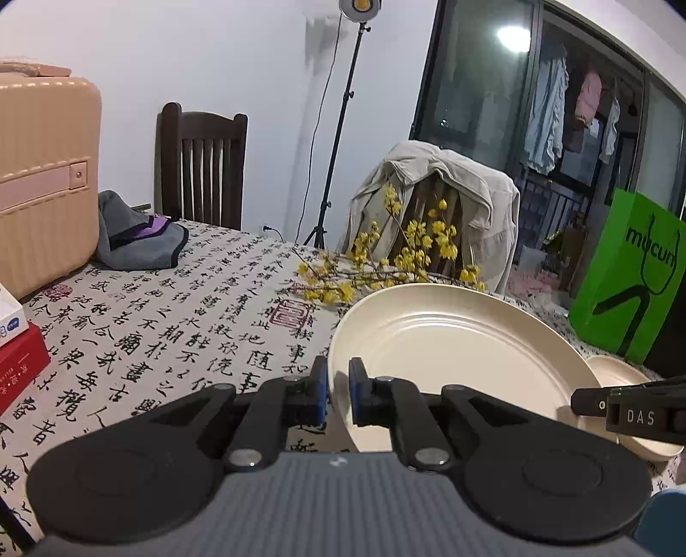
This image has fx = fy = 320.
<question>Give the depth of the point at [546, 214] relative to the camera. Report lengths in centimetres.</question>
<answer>The point at [546, 214] sits about 334.9 centimetres away.</answer>
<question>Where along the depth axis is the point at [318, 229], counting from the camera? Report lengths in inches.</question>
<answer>The camera is 68.4 inches from the point at [318, 229].</answer>
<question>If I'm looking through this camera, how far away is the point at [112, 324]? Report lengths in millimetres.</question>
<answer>I'd say 259 millimetres.</answer>
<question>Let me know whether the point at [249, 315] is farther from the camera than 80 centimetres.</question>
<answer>no</answer>
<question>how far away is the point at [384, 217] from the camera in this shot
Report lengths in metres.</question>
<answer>Depth: 1.126 metres.</answer>
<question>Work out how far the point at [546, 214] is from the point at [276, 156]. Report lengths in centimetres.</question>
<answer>Looks like 347.9 centimetres.</answer>
